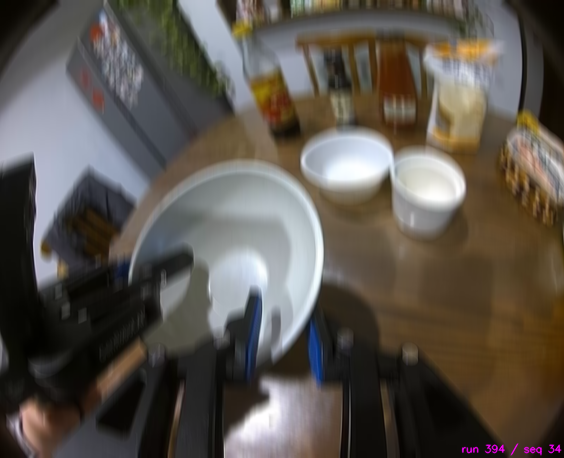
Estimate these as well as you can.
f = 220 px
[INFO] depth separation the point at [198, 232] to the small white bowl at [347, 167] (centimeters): 11.6
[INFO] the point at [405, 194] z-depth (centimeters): 17.2
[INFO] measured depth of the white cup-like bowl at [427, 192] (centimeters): 22.2
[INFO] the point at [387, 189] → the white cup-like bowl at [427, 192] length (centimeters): 5.5
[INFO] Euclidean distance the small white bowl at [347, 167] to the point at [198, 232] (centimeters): 22.4
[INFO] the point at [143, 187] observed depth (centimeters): 167.3
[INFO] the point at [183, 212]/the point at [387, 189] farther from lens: point at [387, 189]
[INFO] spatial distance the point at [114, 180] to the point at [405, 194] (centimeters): 202.7
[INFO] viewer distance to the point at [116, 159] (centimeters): 136.3
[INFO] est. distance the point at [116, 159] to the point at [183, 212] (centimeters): 189.3
